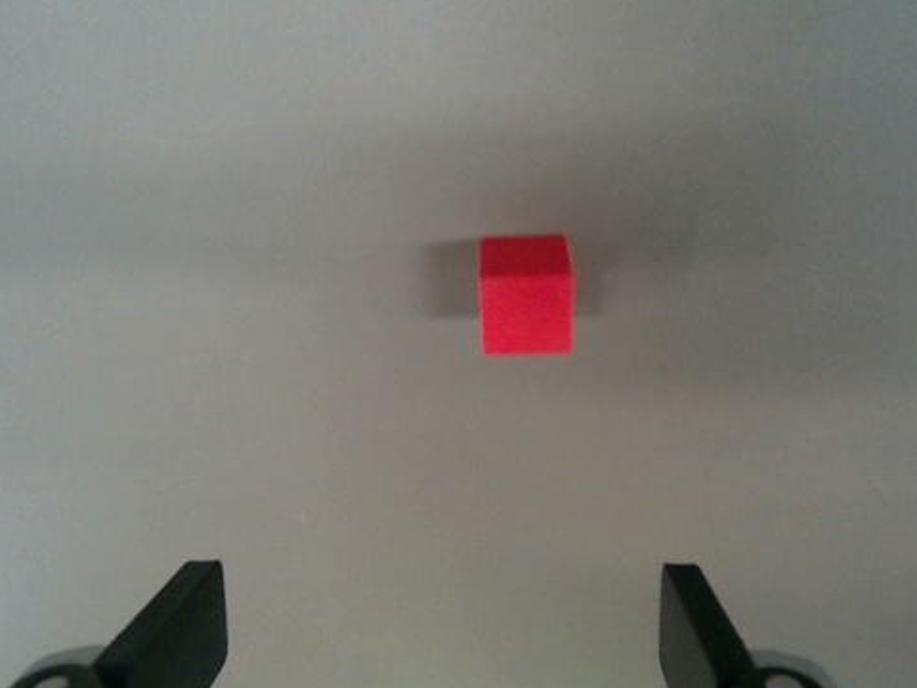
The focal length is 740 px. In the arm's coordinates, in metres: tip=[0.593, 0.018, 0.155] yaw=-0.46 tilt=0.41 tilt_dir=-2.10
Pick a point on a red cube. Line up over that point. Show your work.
Red cube: pixel (526, 270)
Going straight down, the gripper lands at: (474, 290)
Gap right in the image ~ 0.021 m
Gap up in the image ~ 0.021 m
Image right, in the arm's axes = (cos(yaw), sin(yaw)) = (cos(-0.46), sin(-0.46)) = (0.896, -0.444)
Image up, in the arm's axes = (-sin(yaw), cos(yaw)) = (0.444, 0.896)
Move = gap right * image right + gap up * image up = 0.021 * (0.896, -0.444) + 0.021 * (0.444, 0.896) = (0.028, 0.009) m
Target = tip + move = (0.593, 0.018) + (0.028, 0.009) = (0.621, 0.027) m
Length of the move = sqrt(0.028**2 + 0.009**2) = 0.029 m
Lined up to begin with (within 0.02 m)? 0.029 >= 0.02, so no
